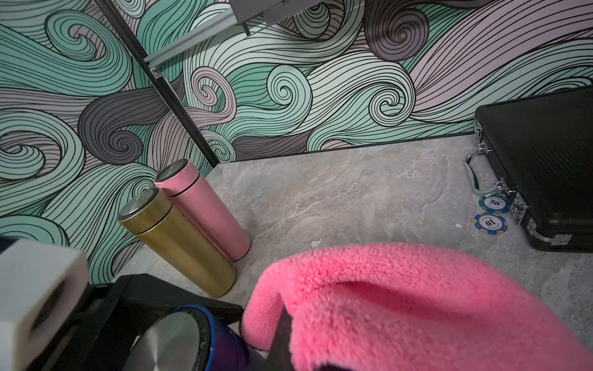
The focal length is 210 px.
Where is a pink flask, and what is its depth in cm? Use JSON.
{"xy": [180, 181], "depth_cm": 34.1}
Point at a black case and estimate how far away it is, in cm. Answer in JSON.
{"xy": [534, 133], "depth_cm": 34.5}
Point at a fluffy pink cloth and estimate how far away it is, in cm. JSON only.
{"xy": [427, 329], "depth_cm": 6.3}
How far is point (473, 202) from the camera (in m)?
0.367
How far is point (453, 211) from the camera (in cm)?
36.8
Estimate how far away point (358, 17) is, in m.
0.465
